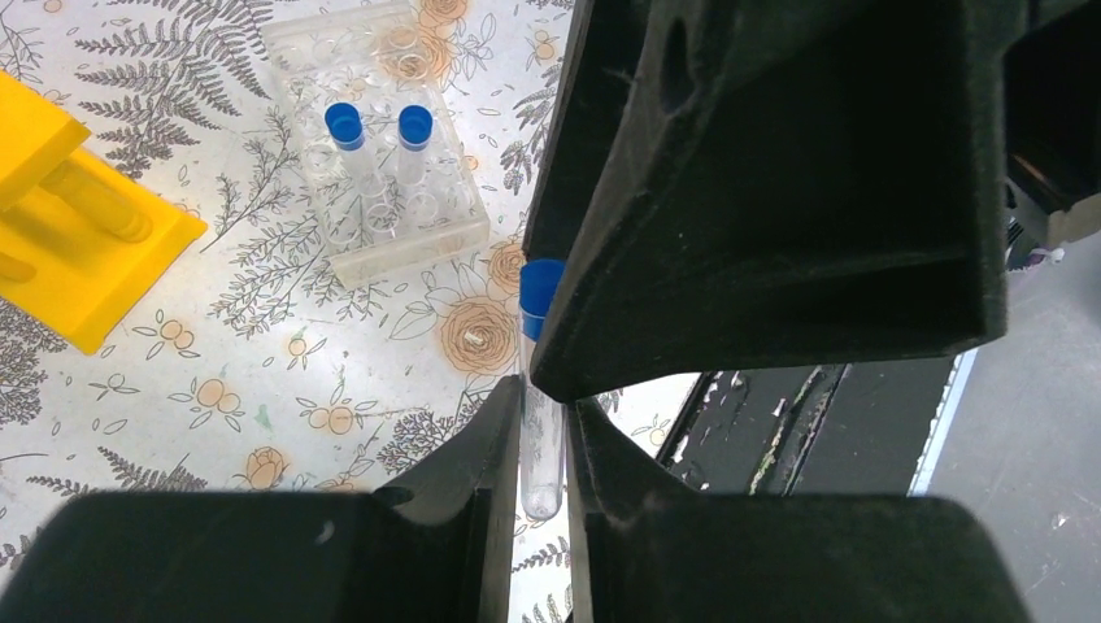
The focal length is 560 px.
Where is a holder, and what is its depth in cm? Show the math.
Position in the image: (405, 251)
Opposite edges: (303, 159), (447, 111)
Span in pixels = sqrt((447 - 303)^2 + (159 - 111)^2) = 152 px
Physical span ≈ 8.2 cm
Distance = focal length * physical span / span in pixels = 560 * 8.2 / 152 = 30.2 cm
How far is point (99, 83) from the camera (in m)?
0.289
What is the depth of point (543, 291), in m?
0.123
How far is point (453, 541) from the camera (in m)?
0.045
